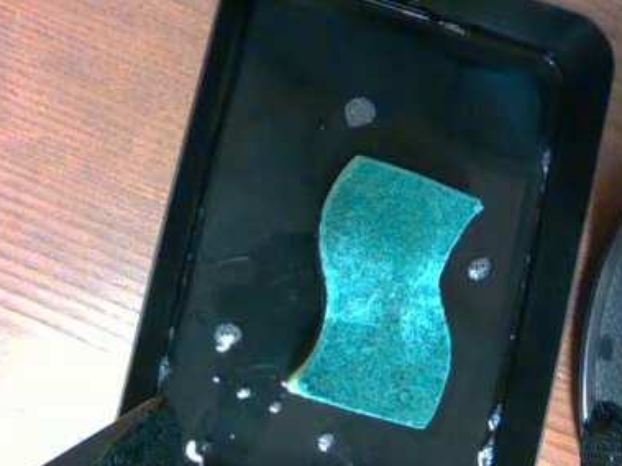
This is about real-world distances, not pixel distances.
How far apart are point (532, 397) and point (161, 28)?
0.844ft

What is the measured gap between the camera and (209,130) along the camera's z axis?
26.0 cm

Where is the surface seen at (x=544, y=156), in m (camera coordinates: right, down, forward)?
(0.127, -0.042, 0.276)

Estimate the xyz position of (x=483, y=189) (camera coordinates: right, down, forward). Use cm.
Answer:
(9.1, -2.3, 27.4)

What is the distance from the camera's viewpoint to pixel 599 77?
25.6cm

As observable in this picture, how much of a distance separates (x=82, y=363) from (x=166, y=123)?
0.395 ft

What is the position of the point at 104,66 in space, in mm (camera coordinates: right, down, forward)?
(-97, -80, 270)

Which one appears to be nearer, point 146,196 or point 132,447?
point 132,447

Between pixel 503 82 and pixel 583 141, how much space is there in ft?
0.174

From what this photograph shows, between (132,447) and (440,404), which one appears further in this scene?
(440,404)

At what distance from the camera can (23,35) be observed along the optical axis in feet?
0.881

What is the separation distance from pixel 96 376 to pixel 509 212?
0.726 feet

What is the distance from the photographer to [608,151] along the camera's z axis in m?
0.283

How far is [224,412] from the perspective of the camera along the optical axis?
10.35 inches

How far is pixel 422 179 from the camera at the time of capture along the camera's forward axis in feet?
0.882

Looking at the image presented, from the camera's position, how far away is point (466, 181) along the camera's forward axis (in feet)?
0.897

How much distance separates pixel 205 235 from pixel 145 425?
182mm

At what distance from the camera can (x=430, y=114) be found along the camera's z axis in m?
0.274

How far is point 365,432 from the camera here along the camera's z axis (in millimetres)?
266

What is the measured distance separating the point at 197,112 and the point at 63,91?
73 millimetres

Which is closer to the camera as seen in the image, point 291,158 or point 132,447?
point 132,447
